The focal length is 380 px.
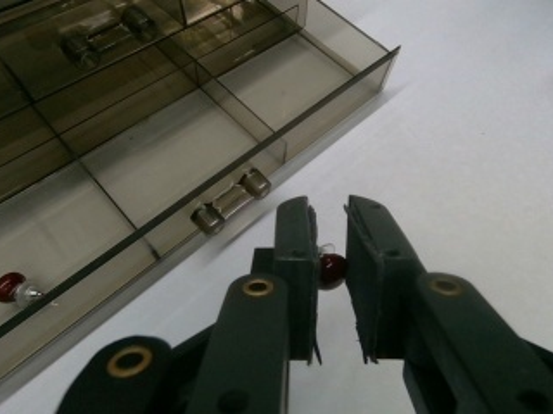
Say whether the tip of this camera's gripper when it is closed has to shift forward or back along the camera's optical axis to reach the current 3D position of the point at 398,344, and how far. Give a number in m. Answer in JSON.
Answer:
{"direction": "back", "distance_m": 0.047}

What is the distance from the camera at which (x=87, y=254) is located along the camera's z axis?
15.8 centimetres

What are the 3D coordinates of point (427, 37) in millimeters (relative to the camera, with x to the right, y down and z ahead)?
(97, -109, 236)

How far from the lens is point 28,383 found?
0.443 feet

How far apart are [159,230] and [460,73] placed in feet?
0.642

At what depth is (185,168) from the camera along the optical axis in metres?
0.180

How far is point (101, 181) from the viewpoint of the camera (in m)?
0.174

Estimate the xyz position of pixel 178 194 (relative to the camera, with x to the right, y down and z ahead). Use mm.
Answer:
(-45, -6, 173)

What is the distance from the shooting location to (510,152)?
0.193m

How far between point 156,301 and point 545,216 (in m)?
0.182

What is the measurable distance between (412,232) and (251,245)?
73 mm

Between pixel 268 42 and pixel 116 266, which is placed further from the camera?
pixel 268 42

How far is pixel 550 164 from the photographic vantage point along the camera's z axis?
19.1 centimetres

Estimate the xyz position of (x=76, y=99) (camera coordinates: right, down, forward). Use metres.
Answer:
(-0.082, -0.045, 0.157)

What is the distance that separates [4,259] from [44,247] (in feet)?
0.049

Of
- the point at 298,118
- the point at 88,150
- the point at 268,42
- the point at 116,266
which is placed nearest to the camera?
the point at 116,266

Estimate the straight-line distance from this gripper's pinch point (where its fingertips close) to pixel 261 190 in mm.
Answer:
49

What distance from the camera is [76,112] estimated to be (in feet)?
0.530

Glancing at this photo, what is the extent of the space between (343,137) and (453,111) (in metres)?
0.068

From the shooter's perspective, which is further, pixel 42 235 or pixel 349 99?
pixel 349 99

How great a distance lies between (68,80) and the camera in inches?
5.87

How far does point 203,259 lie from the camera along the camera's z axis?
0.159m

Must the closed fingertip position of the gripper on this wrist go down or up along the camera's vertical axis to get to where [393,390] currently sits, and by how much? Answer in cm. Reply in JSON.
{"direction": "down", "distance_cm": 6.1}

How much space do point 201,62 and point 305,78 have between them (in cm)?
5.8

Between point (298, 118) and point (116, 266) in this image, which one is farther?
point (298, 118)

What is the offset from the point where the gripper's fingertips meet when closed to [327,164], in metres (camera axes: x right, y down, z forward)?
(0.012, -0.028, 0.072)

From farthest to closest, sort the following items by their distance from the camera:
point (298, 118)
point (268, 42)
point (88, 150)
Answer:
point (268, 42) → point (88, 150) → point (298, 118)
